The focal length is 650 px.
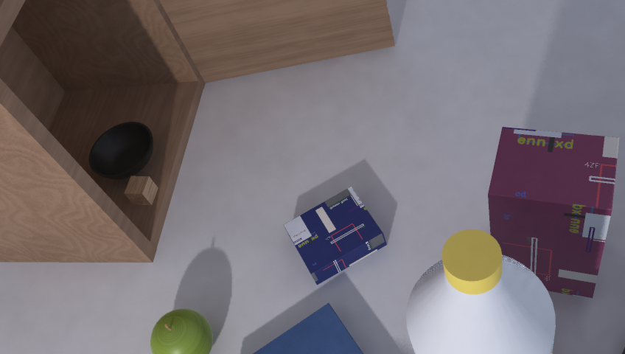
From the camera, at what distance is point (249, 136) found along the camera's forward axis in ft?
2.772

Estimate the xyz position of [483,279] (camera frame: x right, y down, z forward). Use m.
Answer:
(0.085, 0.051, 0.325)

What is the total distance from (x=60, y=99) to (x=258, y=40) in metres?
0.319

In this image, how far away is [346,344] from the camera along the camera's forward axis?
0.625m

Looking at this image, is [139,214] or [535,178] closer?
[535,178]

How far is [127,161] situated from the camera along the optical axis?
0.844m

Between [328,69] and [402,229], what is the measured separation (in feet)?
0.897

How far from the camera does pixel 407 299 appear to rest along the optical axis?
0.664 meters

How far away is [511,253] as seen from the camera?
1.943 feet

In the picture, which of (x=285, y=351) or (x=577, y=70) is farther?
(x=577, y=70)

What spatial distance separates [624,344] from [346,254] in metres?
0.272

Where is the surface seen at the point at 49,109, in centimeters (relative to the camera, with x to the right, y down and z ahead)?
(-37.5, -9.6, 92.8)

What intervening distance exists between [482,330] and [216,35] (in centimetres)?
60.4

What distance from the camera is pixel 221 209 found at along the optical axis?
789mm

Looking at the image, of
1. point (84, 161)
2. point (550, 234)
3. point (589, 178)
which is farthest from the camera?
point (84, 161)

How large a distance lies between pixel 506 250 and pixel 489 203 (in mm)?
78

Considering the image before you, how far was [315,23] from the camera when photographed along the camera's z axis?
2.738ft

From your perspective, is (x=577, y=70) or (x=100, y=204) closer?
(x=100, y=204)

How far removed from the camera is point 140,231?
2.444 ft

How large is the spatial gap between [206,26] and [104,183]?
0.789ft

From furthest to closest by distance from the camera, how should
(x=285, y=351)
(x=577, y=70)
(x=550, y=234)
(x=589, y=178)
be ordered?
(x=577, y=70), (x=285, y=351), (x=550, y=234), (x=589, y=178)

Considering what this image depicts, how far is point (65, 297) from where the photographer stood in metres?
0.772

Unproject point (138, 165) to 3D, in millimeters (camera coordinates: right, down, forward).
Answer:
(-214, -14, 800)
